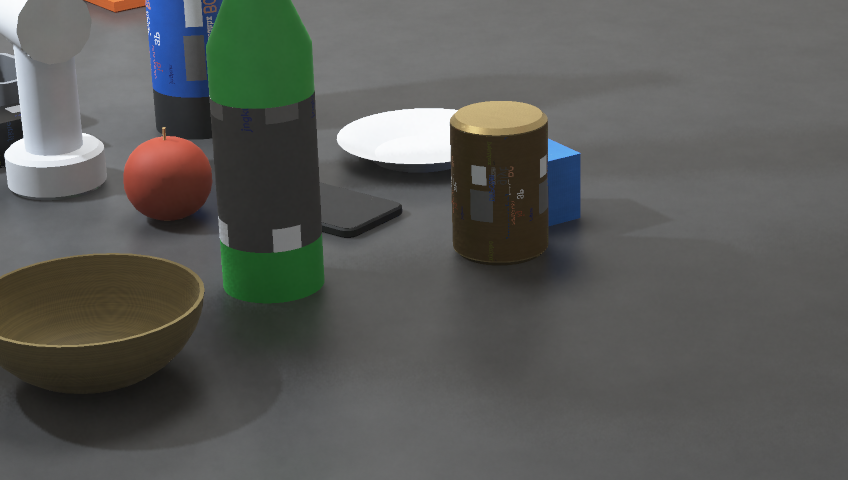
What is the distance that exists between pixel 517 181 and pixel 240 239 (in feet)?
0.693

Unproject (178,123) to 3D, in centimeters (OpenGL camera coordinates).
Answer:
(-22.3, 10.6, -179.8)

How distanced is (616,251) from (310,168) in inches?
10.04

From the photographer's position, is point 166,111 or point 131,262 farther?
point 166,111

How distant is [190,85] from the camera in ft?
5.842

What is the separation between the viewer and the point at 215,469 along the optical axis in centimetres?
121.8

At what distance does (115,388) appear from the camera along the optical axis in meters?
1.306

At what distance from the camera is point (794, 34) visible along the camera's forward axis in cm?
205.6

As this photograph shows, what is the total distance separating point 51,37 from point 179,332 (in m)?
0.417

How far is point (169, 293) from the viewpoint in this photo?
138.6 centimetres

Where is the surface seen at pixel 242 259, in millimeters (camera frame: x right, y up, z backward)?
(-132, -14, -1444)

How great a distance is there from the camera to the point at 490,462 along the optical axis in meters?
1.216

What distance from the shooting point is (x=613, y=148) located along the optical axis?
174.4cm

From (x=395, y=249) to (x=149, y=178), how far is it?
207 millimetres

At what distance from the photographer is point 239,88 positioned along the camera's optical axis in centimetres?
139.2

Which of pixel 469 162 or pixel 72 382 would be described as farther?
pixel 469 162

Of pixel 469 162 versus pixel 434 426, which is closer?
pixel 434 426
